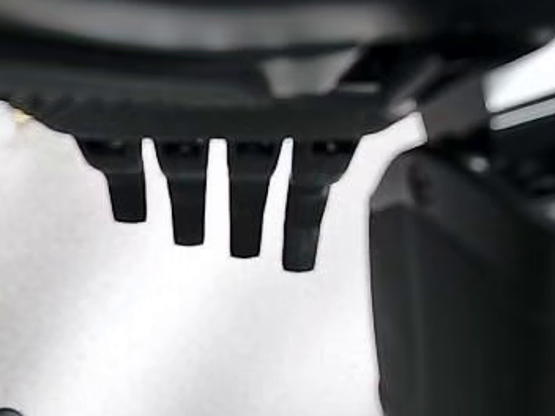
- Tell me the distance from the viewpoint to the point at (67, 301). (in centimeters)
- Approx. 53.5 cm
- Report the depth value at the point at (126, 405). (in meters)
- Approx. 0.525 m
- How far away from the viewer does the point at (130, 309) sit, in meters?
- Approx. 0.569 m
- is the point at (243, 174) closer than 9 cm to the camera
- Nope
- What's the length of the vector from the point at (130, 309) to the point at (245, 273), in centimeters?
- Approx. 17.3 cm
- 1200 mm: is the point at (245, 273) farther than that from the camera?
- Nope
